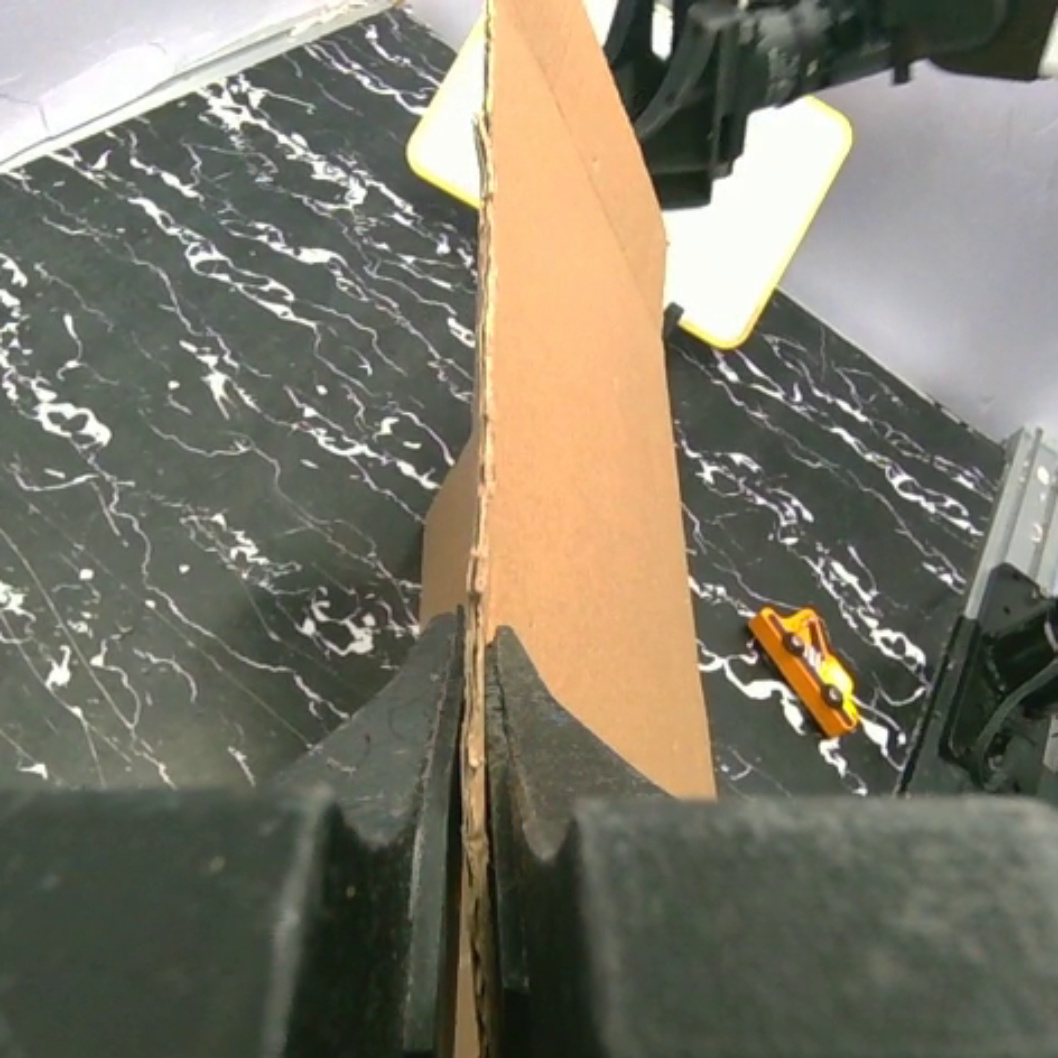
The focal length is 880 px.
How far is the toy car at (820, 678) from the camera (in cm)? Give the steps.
Physical size ≈ 8.6 cm
Opposite edges: (775, 610), (853, 727)
Size in the image = √((853 - 775)² + (727 - 610)²) = 141 px
Distance from the camera = focal length · physical size / size in the image = 880 · 8.6 / 141 = 53.7 cm
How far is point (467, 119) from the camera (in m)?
0.67
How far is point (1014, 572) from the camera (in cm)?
68.5
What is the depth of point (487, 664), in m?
0.12
